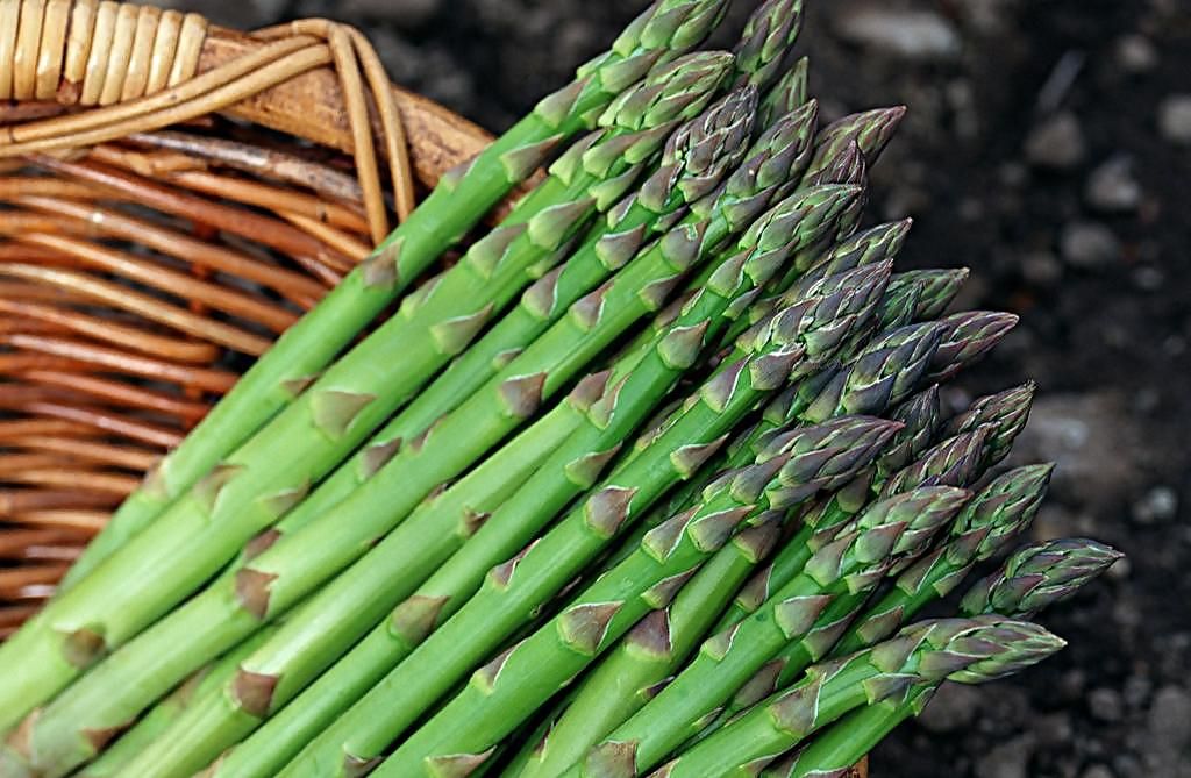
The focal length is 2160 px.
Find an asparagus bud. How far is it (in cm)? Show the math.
Pixel: (1040, 577)
Endpoints: (960, 608), (1113, 548)
Size in the image = sqrt((1113 - 960)^2 + (608 - 548)^2) = 164 px
Physical size: about 3.3 cm
Depth = focal length * physical size / size in the image = 2160 * 3.3 / 164 = 43.5 cm
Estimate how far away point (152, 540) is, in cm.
48.0
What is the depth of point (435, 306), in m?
0.471
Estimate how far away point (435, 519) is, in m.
0.452
